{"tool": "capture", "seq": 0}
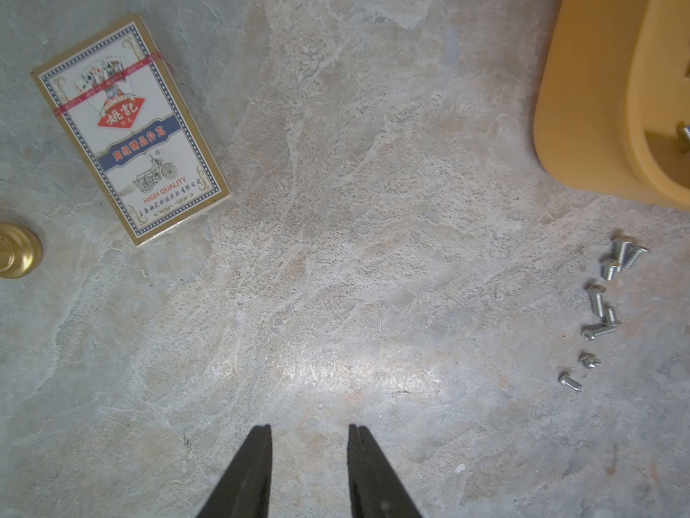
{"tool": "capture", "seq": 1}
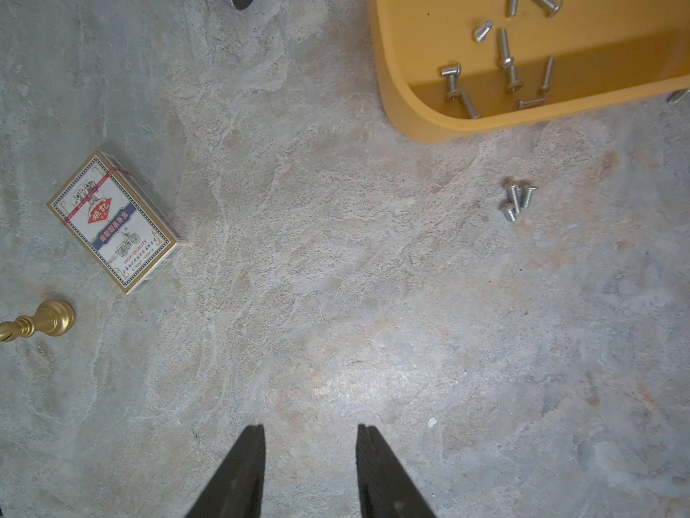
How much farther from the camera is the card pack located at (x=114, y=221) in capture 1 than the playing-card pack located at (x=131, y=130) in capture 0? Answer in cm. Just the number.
7.5
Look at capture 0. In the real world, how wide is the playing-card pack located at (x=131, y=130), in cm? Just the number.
5.5
